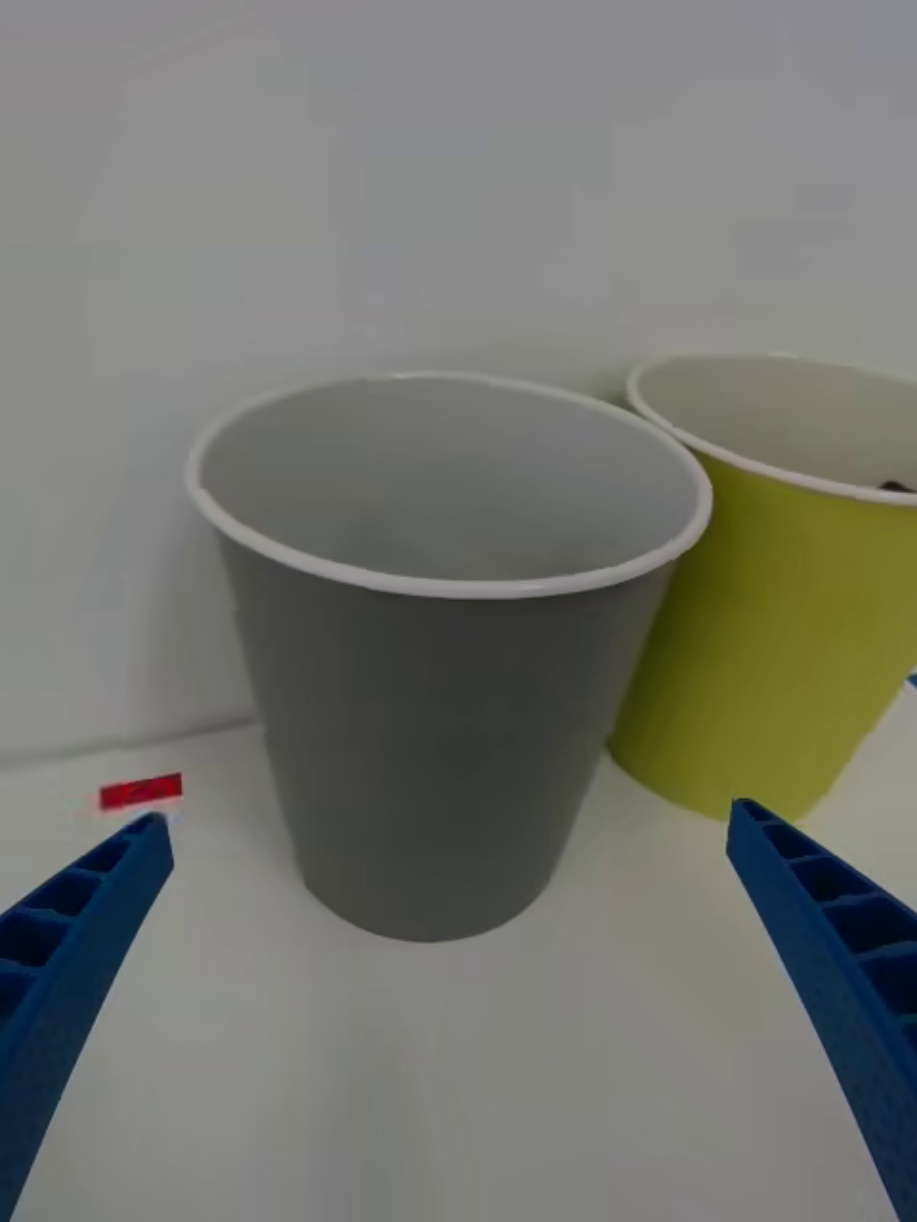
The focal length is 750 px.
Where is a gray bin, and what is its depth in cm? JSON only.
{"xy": [438, 634], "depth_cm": 24.0}
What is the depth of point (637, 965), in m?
0.37
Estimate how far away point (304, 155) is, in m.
0.34
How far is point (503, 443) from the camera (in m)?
0.40
